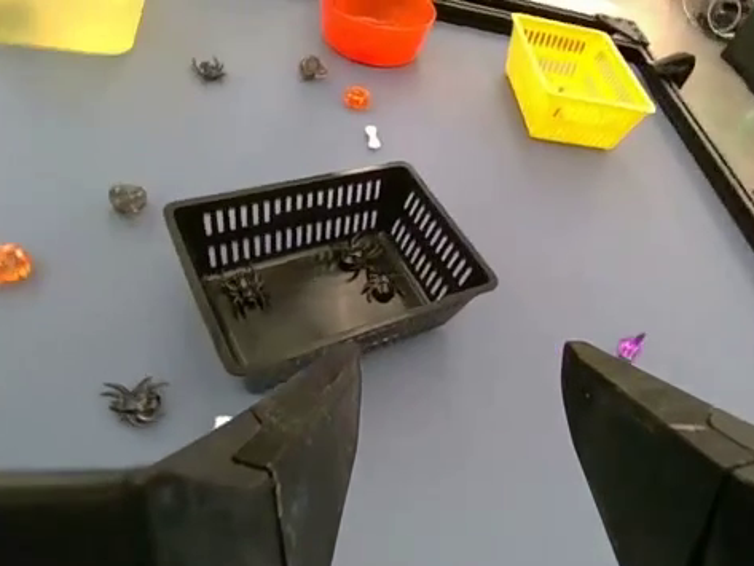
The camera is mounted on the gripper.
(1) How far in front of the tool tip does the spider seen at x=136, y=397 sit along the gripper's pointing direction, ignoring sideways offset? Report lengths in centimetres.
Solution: 12.7 cm
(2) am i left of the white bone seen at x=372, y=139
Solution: nope
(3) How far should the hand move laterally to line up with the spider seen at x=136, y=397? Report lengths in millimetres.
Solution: left: 148 mm
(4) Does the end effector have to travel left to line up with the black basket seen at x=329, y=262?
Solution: yep
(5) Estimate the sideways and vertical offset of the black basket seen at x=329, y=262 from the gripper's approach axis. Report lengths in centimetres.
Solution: left: 6.4 cm; down: 5.1 cm
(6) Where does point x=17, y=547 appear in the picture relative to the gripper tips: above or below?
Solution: below
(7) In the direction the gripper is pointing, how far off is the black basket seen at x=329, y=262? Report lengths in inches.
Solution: 9.1 in
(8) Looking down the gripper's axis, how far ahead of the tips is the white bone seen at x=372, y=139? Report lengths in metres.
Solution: 0.356 m
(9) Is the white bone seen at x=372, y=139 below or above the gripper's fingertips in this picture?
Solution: above
